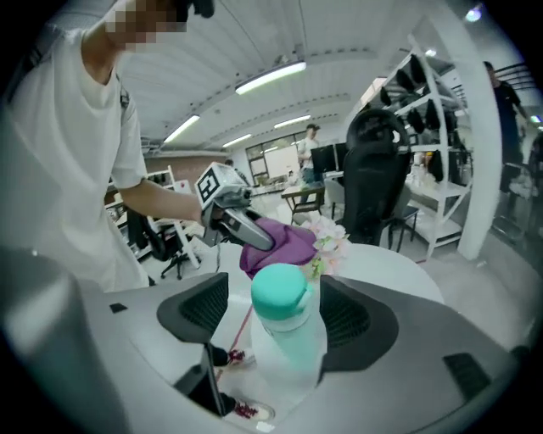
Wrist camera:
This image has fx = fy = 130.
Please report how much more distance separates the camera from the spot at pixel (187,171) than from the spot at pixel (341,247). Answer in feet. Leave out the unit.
14.5

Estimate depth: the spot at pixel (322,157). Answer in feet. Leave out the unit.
7.0

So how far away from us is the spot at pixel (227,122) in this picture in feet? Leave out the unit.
12.2

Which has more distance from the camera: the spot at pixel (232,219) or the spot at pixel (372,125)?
spot at pixel (372,125)

